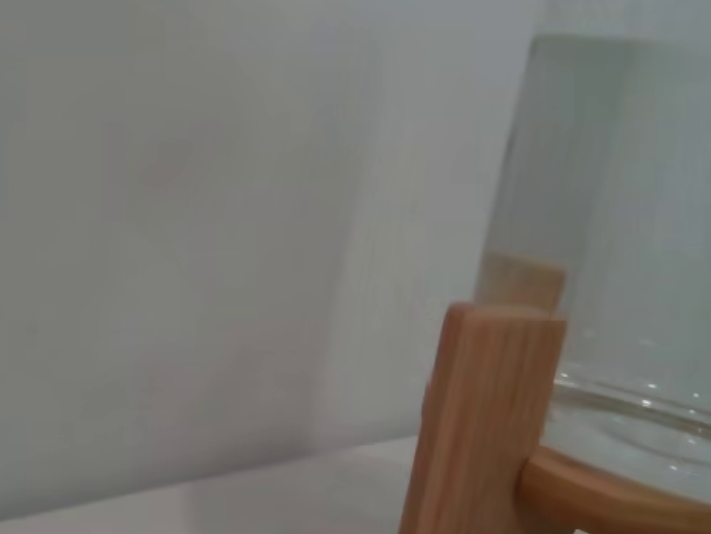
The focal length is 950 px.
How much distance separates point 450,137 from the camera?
52.9 centimetres

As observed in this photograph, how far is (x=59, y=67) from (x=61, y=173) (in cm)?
4.0

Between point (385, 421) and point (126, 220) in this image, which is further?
point (385, 421)

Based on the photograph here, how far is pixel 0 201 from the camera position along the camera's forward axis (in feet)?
1.143

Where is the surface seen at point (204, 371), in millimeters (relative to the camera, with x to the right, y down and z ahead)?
(-72, 50, 445)

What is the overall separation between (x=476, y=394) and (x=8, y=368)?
0.206m

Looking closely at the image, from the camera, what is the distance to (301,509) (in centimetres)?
43.7

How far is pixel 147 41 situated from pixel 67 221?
0.077m

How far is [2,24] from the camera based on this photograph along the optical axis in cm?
32.9

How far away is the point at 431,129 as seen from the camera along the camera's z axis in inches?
20.29

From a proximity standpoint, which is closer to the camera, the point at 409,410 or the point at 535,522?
the point at 535,522

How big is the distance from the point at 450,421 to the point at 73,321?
0.194 m

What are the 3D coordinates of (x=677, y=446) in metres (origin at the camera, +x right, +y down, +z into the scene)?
(0.097, 0.054, 0.291)

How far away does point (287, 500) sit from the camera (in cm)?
44.5

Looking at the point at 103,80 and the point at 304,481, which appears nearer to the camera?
the point at 103,80

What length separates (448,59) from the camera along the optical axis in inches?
19.94

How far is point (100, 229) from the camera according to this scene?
38.3 cm

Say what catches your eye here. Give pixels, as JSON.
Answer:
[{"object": "glass jar", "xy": [675, 232]}]
